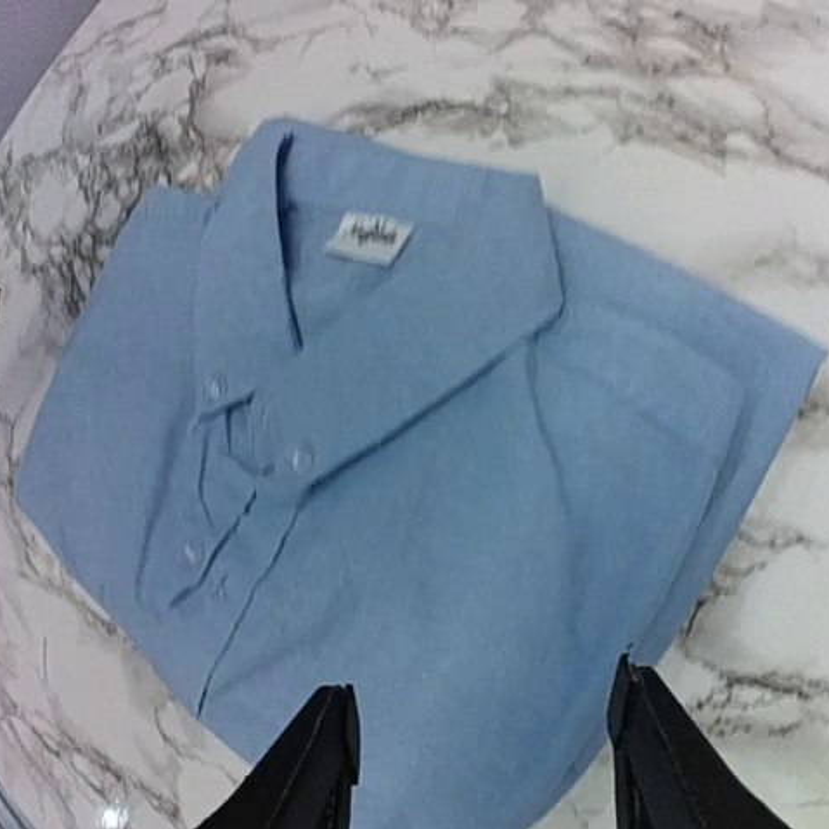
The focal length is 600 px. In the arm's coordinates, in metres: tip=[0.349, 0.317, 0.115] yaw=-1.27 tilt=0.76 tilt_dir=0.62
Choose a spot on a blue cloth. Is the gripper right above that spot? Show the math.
Blue cloth: at (452, 475)
Going straight down, the gripper lands at: (542, 651)
Gap right in the picture ≈ -0.027 m
Gap up in the picture ≈ 0.054 m
Picture right, in the arm's axes = (cos(yaw), sin(yaw)) = (cos(-1.27), sin(-1.27)) = (0.296, -0.955)
Picture up, in the arm's axes = (-sin(yaw), cos(yaw)) = (0.955, 0.296)
Move = gap right × picture right + gap up × picture up = -0.027 × (0.296, -0.955) + 0.054 × (0.955, 0.296) = (0.044, 0.042) m
New position = tip + move = (0.349, 0.317) + (0.044, 0.042) = (0.393, 0.359) m
Distance to move = √(0.044² + 0.042²) = 0.061 m
Lined up (within 0.02 m)? 0.061 ≥ 0.02, so no
